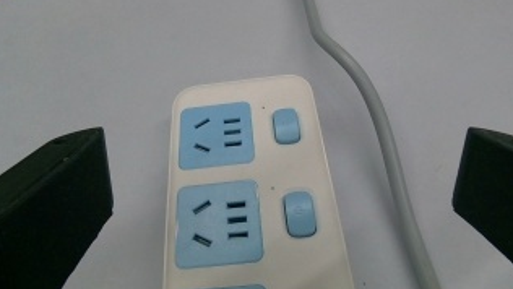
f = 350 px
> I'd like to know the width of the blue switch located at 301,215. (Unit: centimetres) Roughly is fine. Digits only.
1
